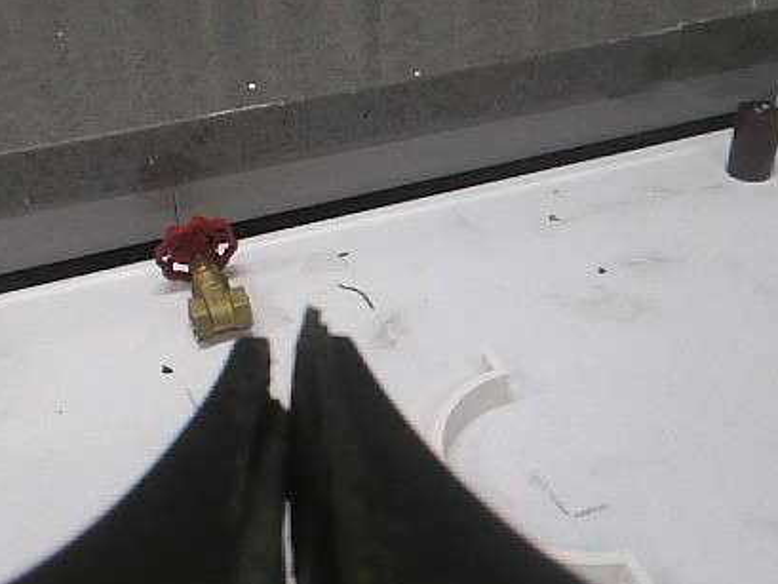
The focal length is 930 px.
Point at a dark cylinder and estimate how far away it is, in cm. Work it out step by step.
Position in the image: (759, 118)
Endpoints: (746, 181), (763, 101)
Apparent span = √((763 − 746)² + (181 − 101)²) = 82 px
Real span ≈ 5.7 cm
Depth = focal length × real span ÷ apparent span = 930 × 5.7 ÷ 82 = 64.6 cm
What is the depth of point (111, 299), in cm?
58.3
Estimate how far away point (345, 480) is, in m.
0.084
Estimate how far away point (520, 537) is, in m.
0.075
